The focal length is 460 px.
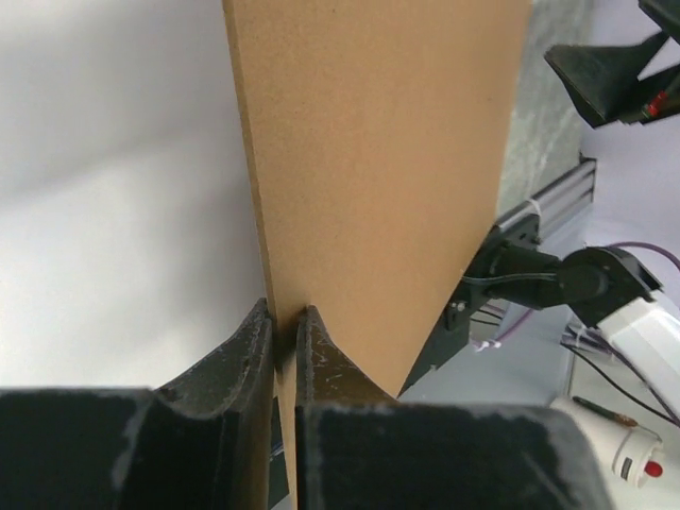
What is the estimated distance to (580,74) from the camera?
1.315 ft

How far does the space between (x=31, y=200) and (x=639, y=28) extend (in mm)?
701

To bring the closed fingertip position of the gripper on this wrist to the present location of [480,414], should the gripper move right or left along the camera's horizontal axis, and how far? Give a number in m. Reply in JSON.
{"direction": "right", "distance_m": 0.027}

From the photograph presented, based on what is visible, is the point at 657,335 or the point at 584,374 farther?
the point at 584,374

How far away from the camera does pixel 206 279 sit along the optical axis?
0.288m

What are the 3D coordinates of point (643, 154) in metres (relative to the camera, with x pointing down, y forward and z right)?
(-0.139, 0.660, 0.418)

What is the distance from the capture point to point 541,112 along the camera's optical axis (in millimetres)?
549

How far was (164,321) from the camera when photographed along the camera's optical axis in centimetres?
27.4

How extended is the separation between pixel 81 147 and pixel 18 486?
22.9 centimetres

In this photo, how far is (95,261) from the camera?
23.7 cm

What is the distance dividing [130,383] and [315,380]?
227 millimetres

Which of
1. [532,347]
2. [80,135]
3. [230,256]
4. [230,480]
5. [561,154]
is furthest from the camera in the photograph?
[532,347]

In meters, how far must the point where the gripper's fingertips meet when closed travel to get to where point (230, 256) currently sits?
0.159

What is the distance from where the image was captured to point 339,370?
9.0 cm

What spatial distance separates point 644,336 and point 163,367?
0.406 m

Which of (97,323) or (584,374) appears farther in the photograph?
(584,374)

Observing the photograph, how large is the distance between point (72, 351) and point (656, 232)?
75.4 cm

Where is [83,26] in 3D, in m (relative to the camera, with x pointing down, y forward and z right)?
(-0.108, 0.207, -0.121)

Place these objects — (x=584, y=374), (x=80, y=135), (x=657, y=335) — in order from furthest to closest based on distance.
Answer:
(x=584, y=374)
(x=657, y=335)
(x=80, y=135)

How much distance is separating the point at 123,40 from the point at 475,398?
1.846 ft

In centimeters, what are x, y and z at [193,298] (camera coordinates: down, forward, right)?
(2.7, 28.5, -9.3)

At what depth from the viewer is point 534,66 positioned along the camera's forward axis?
511 mm

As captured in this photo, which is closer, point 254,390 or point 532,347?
point 254,390

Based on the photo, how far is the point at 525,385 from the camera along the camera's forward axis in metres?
0.727

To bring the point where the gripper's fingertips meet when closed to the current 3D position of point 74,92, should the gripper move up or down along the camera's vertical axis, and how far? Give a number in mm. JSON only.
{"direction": "up", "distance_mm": 96}

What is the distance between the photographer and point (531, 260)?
1.642 feet

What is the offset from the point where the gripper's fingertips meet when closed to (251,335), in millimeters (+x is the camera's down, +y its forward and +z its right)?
(1, -39, -5)
